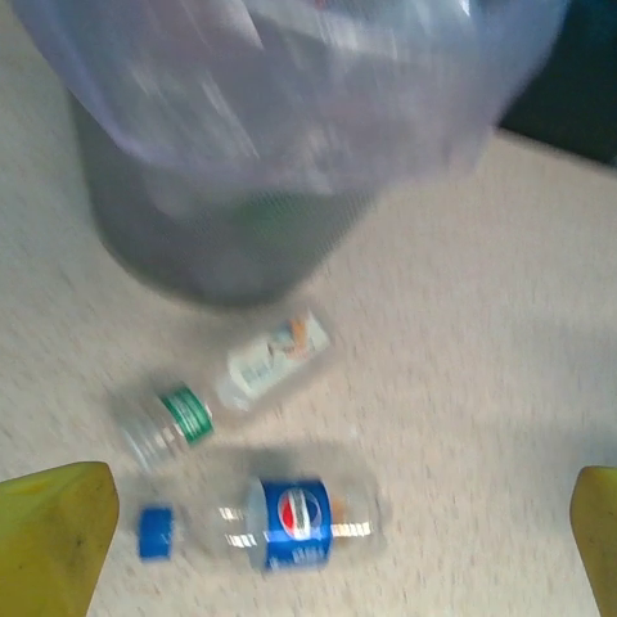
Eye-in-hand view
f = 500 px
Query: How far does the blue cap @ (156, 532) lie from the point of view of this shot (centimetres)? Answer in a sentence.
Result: The range from the camera to the blue cap @ (156, 532) is 29.0cm.
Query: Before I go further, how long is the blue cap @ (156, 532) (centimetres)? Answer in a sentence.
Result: The maximum extent of the blue cap @ (156, 532) is roughly 3.0cm.
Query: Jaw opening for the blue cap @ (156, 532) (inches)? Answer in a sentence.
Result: Measured across, the blue cap @ (156, 532) comes to 0.8in.
